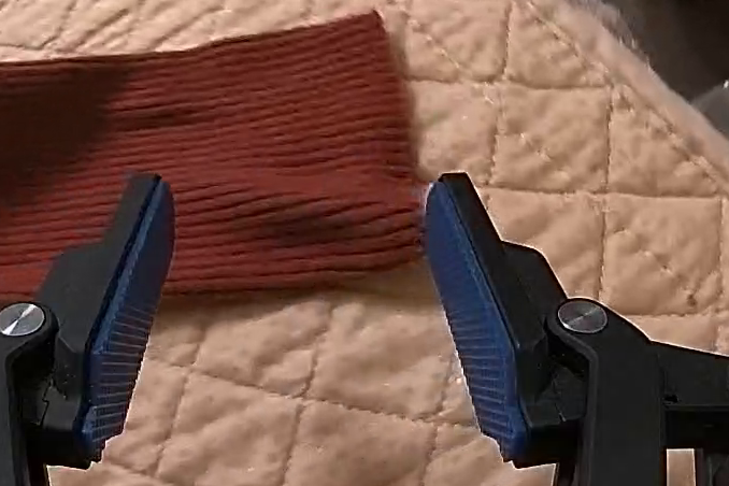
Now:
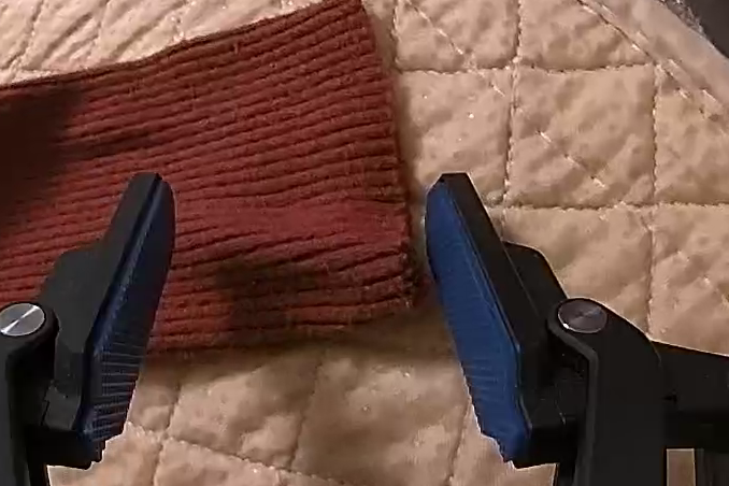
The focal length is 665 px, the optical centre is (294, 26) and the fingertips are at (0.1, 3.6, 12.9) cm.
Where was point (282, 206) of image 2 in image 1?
[310, 174]
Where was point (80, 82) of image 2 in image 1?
[127, 63]
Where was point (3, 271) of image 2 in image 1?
[38, 224]
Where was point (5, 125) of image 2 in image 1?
[56, 93]
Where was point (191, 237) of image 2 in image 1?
[229, 197]
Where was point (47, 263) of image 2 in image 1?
[81, 223]
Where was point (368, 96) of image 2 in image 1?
[384, 94]
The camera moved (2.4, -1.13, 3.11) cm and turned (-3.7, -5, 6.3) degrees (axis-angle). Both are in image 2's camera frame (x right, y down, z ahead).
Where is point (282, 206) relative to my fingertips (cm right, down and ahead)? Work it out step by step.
Match in image 1: (310, 174)
Lens distortion: small
Corrected for the turn = (310, 174) rotated by (3.7, 5, -6.3) degrees = (381, 125)
Shift in x = 381 − 282 = 99 px
Pixels from centre = 381 − 294 = 87 px
Depth = (focal length × move right − pixels from centre × move ahead) / shift = (665 × 2.4 − 87 × 3.11) / 99 = (1596 − 270.57) / 99 = 1325.43 / 99 = 13.4 cm
Right of the camera = (x − centre x) × depth / focal length = (282 − 294) × 13.4 / 665 = -0.2 cm
Down from the camera = (y − centre y) × depth / focal length = (206 − 26) × 13.4 / 665 = 3.6 cm
From the fingertips = (right, down, depth) − fingertips = (-0.2, 3.6, 13.4) − (0.1, 3.6, 12.9) = (-0.3, 0.0, 0.5) cm
Would the fingertips close on that exact spot? yes
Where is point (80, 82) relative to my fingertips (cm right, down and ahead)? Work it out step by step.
Match in image 1: (127, 63)
Lens distortion: small
Corrected for the turn = (127, 63) rotated by (3.7, 5, -6.3) degrees = (190, 34)
Shift in x = 190 − 80 = 110 px
Pixels from centre = 190 − 294 = -104 px
Depth = (focal length × move right − pixels from centre × move ahead) / shift = (665 × 2.4 − (-104) × 3.11) / 110 = (1596 − (-323.44)) / 110 = 1919.44 / 110 = 17.4 cm
Right of the camera ≈ -5.9 cm
Down from the camera ≈ 1.5 cm
From the fingertips = (right, down, depth) − fingertips = (-5.9, 1.5, 17.4) − (0.1, 3.6, 12.9) = (-6.0, -2.1, 4.5) cm
Would the fingertips close on that exact spot? no
